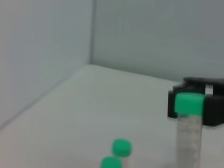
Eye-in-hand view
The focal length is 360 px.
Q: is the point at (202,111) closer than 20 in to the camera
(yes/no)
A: yes
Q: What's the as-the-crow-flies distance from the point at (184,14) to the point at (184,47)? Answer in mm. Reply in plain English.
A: Measured in 3D, the distance from the point at (184,14) to the point at (184,47) is 77 mm.
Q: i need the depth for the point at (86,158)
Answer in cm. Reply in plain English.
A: The point at (86,158) appears at a camera distance of 55.8 cm.
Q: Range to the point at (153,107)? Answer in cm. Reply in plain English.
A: The camera is separated from the point at (153,107) by 74.1 cm.
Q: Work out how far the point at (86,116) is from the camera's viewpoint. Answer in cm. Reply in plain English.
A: Measured from the camera, the point at (86,116) is 67.8 cm away.
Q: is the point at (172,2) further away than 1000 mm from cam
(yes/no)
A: no
